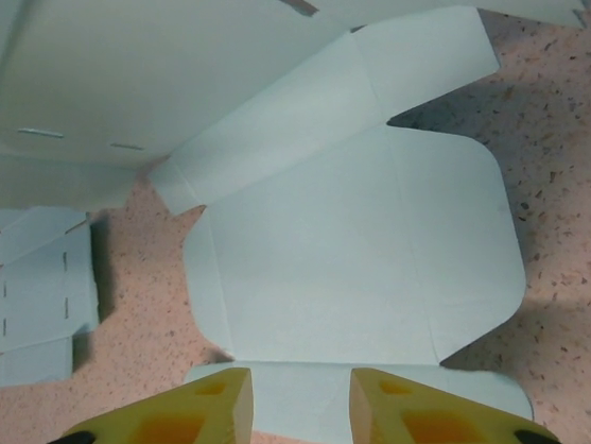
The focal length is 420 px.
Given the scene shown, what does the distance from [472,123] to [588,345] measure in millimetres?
106

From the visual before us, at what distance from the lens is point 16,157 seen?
237 millimetres

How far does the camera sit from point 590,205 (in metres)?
0.165

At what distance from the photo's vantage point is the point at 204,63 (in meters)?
0.177

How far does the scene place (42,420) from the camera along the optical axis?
1.303 ft

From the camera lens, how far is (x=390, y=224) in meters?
0.209

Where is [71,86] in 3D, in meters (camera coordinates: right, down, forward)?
(-0.095, -0.058, 0.177)

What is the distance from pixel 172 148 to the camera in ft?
0.887

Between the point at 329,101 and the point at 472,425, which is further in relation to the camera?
the point at 329,101

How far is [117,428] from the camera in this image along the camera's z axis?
6.4cm

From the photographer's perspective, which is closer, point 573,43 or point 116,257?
point 573,43

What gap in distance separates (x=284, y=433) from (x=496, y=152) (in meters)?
0.177

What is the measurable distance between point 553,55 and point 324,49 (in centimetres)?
9.9

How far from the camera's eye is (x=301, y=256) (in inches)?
9.51

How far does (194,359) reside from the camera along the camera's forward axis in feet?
0.934

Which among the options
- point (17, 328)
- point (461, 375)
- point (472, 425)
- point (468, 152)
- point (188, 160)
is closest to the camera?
point (472, 425)

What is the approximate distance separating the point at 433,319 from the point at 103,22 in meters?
0.179

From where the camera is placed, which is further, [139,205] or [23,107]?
[139,205]

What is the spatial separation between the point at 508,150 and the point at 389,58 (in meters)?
0.068

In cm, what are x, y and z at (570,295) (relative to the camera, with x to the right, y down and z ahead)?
(11.0, 3.0, 16.5)

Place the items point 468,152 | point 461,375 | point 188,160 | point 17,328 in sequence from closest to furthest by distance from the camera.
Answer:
point 461,375, point 468,152, point 188,160, point 17,328

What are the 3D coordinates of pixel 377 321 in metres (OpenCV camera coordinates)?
(0.041, 0.050, 0.209)

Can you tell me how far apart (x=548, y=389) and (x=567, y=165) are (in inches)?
3.62
